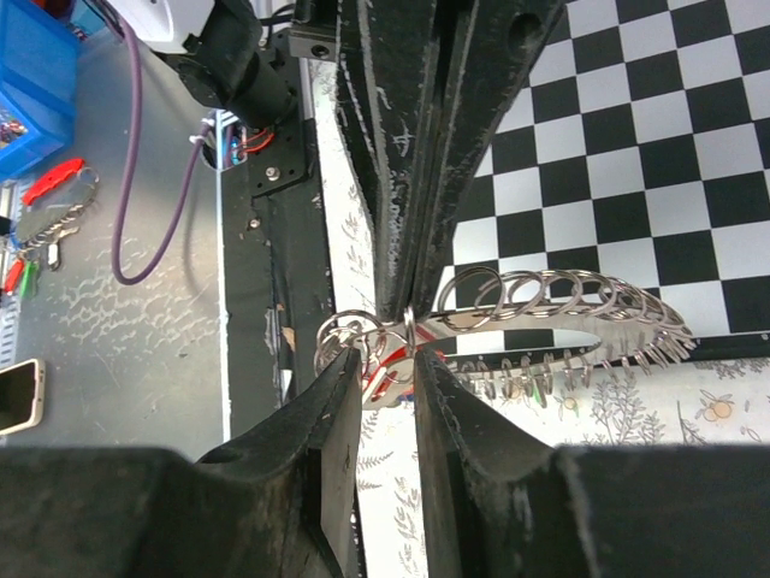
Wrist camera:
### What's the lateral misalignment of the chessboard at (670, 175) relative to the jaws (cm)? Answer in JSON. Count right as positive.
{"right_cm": 19.6}

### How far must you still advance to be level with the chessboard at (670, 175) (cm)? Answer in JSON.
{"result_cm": 21.3}

